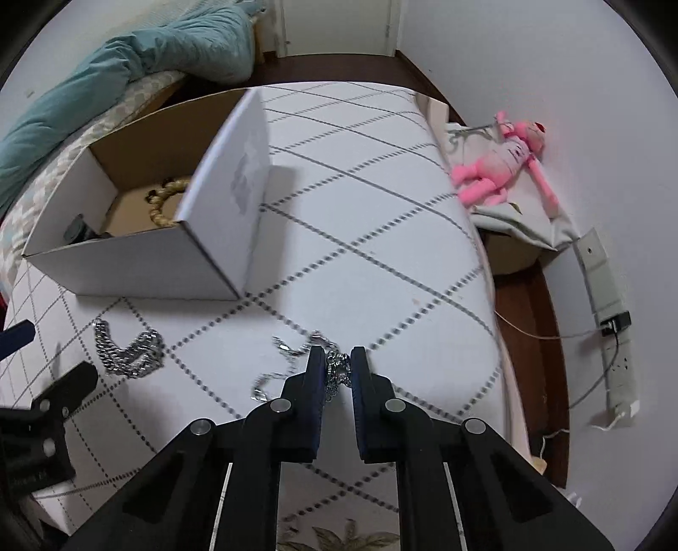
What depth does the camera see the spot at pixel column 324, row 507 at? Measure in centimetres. 10 centimeters
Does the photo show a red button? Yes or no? no
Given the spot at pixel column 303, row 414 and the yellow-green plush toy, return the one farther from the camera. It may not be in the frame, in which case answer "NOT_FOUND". NOT_FOUND
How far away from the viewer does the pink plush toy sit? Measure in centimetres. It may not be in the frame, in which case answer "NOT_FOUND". 50 centimeters
